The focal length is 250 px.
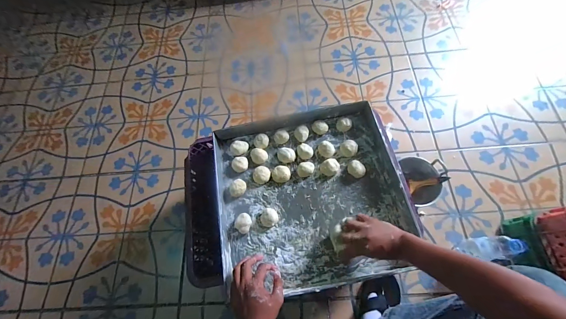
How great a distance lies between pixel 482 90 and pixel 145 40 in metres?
1.665

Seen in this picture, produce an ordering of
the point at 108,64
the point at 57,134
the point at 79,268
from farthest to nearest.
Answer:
the point at 108,64
the point at 57,134
the point at 79,268

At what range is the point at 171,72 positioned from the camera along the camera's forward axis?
122.7cm

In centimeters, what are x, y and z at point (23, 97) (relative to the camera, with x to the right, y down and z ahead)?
(-128.7, -31.0, 122.9)

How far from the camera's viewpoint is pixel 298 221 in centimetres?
64.0

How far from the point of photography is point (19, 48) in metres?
1.427

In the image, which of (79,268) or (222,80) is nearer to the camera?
(79,268)

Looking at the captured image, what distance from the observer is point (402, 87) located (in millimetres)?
1108

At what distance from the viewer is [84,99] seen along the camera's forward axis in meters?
1.169

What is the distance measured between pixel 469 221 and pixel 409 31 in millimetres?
925

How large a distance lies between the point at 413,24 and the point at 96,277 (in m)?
1.754

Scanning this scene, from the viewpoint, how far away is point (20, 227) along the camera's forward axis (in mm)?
944

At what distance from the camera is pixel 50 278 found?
0.881 meters

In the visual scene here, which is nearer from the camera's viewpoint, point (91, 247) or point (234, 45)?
point (91, 247)

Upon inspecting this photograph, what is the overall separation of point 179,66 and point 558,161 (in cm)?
165.3

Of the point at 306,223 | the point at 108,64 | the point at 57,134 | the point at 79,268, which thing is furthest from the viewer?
the point at 108,64

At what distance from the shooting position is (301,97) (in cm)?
106.4

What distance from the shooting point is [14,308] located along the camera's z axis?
85.8 cm

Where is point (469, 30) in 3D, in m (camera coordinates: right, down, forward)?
(0.928, -0.640, 1.224)

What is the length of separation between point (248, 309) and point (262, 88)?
0.934 metres

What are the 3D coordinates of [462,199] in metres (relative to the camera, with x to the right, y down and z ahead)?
(0.656, 0.146, 0.897)

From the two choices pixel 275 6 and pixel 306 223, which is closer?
pixel 306 223

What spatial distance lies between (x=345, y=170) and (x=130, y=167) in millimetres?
880
